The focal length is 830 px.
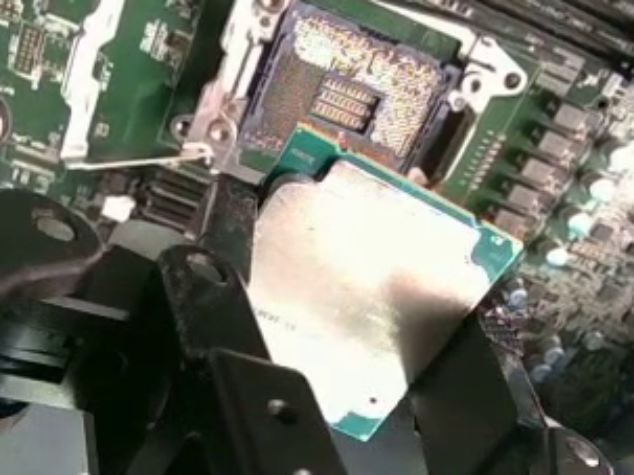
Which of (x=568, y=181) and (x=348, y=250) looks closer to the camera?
(x=348, y=250)

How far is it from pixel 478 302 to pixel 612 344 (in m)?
0.20

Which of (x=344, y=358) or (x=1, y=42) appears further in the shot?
(x=1, y=42)

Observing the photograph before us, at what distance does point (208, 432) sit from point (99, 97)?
21.4cm

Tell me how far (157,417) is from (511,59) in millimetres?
210

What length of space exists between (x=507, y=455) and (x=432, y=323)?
3.1 centimetres

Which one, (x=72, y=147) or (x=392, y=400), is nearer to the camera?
(x=392, y=400)

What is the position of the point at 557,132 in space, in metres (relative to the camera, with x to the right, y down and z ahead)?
(0.080, -0.034, 0.283)

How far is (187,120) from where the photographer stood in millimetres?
283

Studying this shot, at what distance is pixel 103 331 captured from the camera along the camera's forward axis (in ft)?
0.35

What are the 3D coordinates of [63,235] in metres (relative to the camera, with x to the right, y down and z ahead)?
(-0.032, 0.000, 0.104)

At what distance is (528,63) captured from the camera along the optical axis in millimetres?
277

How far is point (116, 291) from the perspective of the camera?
0.11 metres

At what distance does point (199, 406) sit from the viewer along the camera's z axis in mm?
89

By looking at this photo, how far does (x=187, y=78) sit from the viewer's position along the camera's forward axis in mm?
277

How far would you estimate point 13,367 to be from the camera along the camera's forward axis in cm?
10.3

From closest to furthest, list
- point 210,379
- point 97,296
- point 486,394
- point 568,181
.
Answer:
1. point 210,379
2. point 97,296
3. point 486,394
4. point 568,181

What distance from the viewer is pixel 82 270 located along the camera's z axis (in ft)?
0.34

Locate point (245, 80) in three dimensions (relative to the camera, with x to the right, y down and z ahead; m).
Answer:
(-0.023, -0.049, 0.270)

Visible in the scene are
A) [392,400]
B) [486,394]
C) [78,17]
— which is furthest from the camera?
[78,17]

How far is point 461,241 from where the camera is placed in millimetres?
144

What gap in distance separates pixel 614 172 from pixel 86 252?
0.764 feet

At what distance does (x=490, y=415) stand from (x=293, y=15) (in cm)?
16.8
